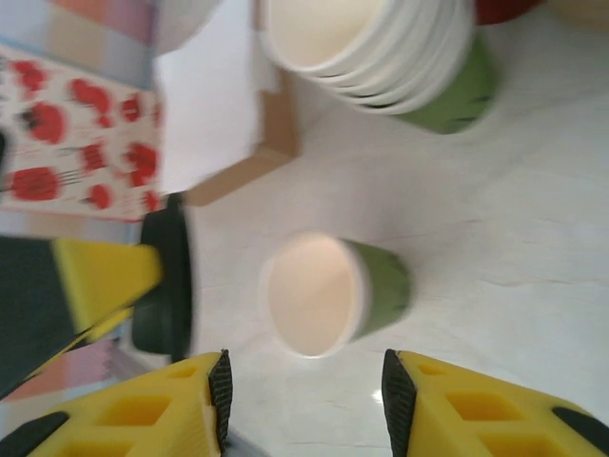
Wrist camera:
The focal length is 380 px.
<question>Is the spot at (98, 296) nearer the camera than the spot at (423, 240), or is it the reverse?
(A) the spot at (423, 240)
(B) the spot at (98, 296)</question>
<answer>(B)</answer>
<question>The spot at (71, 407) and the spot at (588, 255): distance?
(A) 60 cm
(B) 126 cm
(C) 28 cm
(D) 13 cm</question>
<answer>(C)</answer>
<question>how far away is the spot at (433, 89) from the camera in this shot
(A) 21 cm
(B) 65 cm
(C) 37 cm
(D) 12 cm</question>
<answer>(A)</answer>
